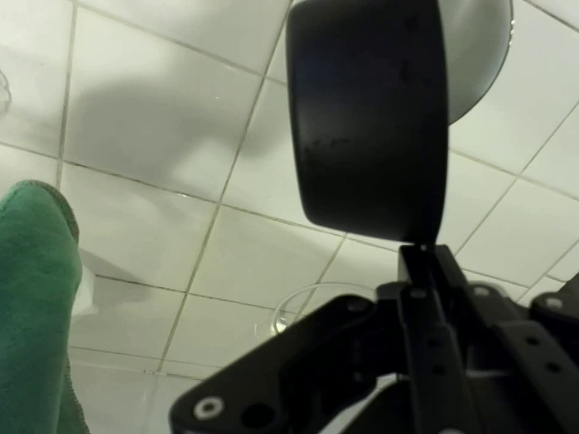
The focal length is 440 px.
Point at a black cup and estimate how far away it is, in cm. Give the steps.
Location: (368, 121)
Edge pixels: (291, 122), (447, 122)
Apparent size = 447 - 291 = 156 px
Real size ~ 4.3 cm
Depth = focal length * real size / apparent size = 440 * 4.3 / 156 = 12.1 cm
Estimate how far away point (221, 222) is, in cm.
38.5
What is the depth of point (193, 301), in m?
0.448
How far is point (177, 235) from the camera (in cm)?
38.9
